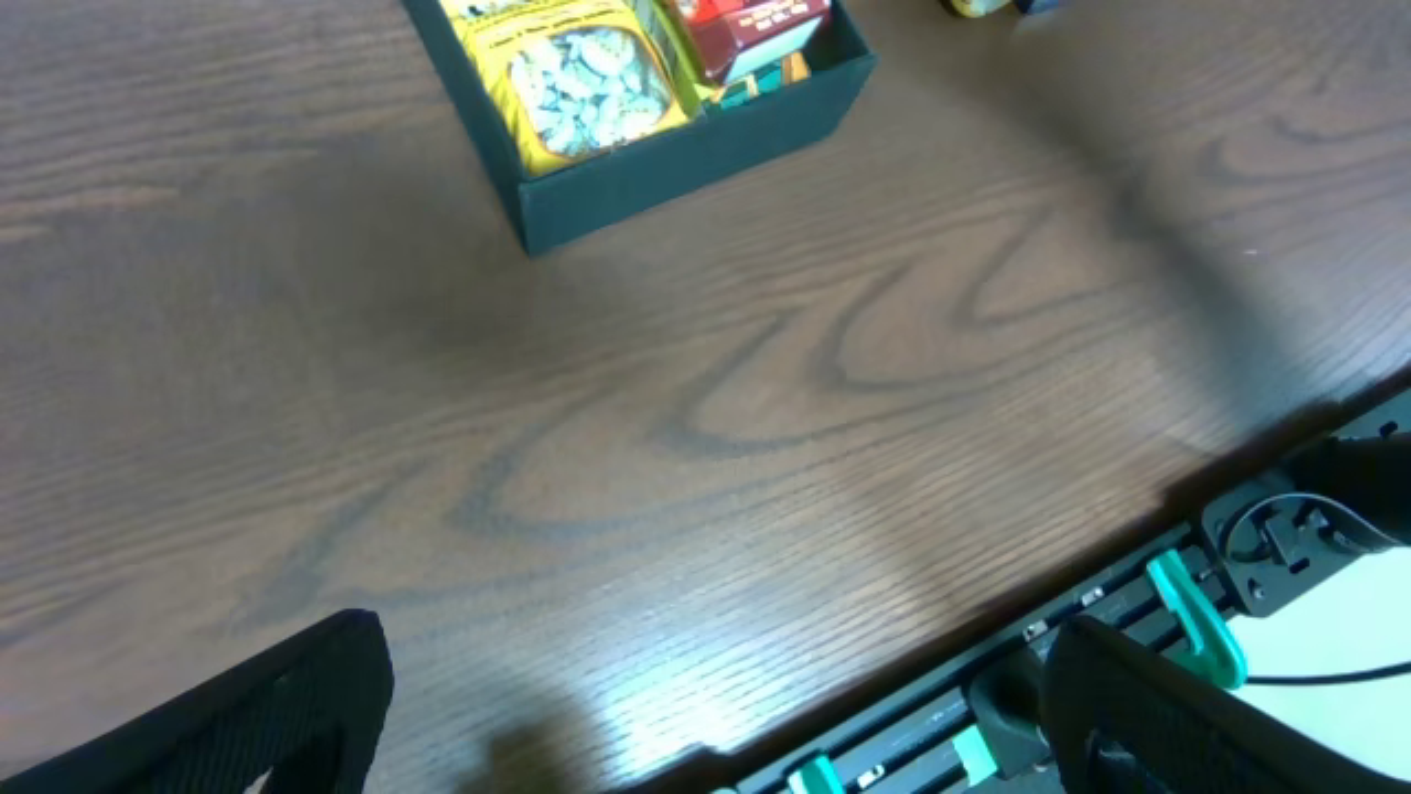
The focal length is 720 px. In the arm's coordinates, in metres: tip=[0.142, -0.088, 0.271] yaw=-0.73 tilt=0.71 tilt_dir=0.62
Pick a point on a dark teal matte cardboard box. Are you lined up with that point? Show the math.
Dark teal matte cardboard box: pixel (561, 206)
Spot straight below the gripper: (603, 590)
Gap right in the image ≈ -0.031 m
Gap up in the image ≈ 0.187 m
Image right, in the arm's axes = (cos(yaw), sin(yaw)) = (cos(-0.73), sin(-0.73)) = (0.745, -0.667)
Image up, in the arm's axes = (-sin(yaw), cos(yaw)) = (0.667, 0.745)
Move = gap right × image right + gap up × image up = -0.031 × (0.745, -0.667) + 0.187 × (0.667, 0.745) = (0.102, 0.160) m
Goal = tip + move = (0.142, -0.088) + (0.102, 0.160) = (0.244, 0.072) m
Distance to move = √(0.102² + 0.160²) = 0.190 m
Lined up (within 0.02 m)? 0.190 ≥ 0.02, so no
